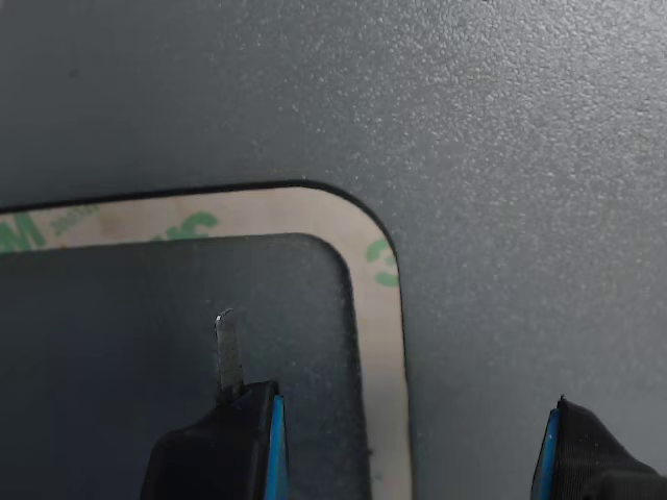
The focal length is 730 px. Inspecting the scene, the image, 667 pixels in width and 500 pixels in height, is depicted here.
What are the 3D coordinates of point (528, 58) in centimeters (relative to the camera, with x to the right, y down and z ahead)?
(4.0, -4.5, 14.5)

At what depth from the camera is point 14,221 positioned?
16.4 centimetres

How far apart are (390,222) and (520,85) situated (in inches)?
1.69

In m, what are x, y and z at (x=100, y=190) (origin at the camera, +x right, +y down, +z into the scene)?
(-0.059, -0.018, 0.163)

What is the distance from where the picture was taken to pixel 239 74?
151mm

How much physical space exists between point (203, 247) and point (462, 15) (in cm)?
8.0

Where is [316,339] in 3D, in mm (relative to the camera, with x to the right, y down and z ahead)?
(-7, 17, 174)

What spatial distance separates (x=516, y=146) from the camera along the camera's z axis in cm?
15.3

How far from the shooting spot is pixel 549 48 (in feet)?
0.470

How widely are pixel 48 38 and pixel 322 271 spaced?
0.290 feet

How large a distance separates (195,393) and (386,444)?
0.051 metres

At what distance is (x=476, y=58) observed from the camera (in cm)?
14.6

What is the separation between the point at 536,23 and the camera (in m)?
0.141

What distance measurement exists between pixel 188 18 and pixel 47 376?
10.7cm

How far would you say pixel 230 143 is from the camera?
0.515ft

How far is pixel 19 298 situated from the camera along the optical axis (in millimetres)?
176

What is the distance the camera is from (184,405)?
185 mm

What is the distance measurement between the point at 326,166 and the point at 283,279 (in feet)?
0.096
